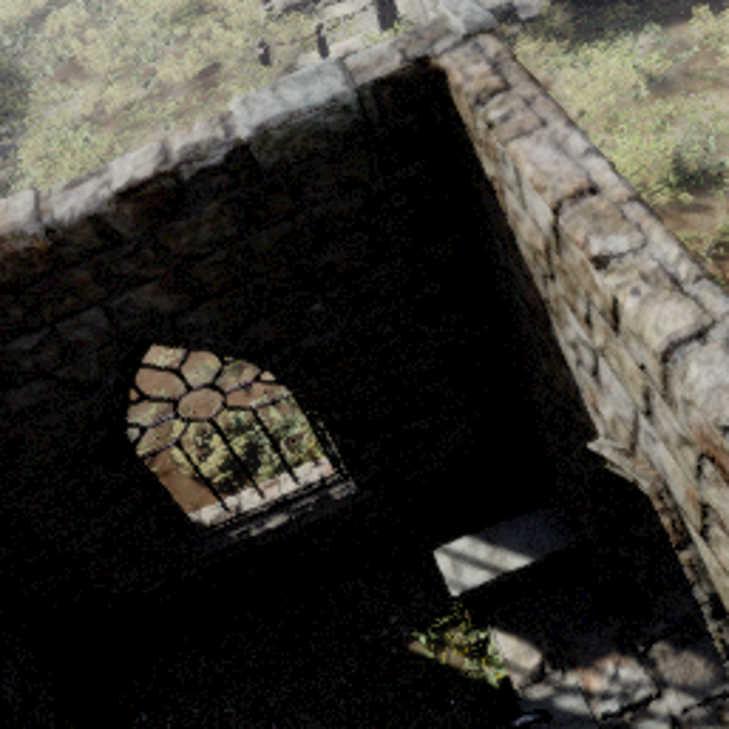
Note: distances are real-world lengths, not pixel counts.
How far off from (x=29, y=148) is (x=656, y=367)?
14241 mm

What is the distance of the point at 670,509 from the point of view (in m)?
5.00

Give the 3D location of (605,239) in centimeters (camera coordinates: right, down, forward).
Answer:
(115, -64, 447)

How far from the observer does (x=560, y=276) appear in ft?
16.8

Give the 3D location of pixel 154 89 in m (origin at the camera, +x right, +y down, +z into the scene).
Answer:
(-4.07, -5.37, 16.65)

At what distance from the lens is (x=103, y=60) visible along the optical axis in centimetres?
1716

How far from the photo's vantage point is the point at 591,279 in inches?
181

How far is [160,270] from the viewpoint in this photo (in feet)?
20.3

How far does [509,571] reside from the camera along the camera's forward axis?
847cm

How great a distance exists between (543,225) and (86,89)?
45.7 ft

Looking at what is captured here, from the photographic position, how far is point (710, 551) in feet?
15.8

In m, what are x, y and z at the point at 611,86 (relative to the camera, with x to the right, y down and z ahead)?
(3.88, -4.52, 14.38)

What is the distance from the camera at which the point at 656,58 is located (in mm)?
14124

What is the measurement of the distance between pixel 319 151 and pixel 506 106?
1.29 m

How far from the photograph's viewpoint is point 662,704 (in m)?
8.34

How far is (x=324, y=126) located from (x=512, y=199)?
4.21 feet
